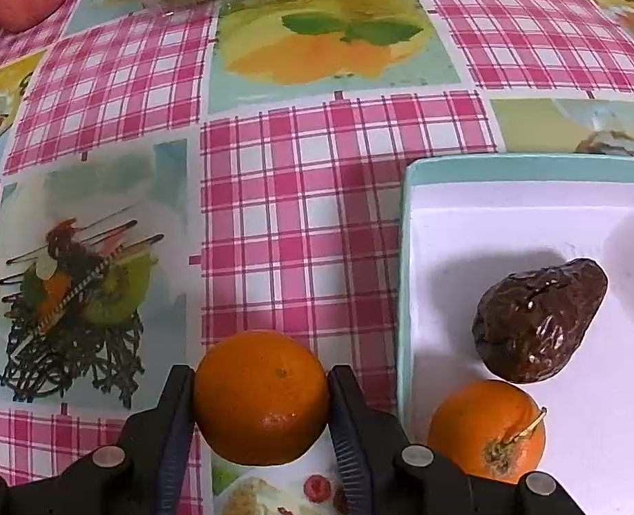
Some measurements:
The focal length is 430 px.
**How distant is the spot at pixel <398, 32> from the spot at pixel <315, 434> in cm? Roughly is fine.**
~18 centimetres.

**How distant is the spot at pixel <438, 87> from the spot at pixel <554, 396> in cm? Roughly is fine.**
~13 centimetres.

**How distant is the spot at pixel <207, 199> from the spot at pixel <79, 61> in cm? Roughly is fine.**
~15 centimetres.

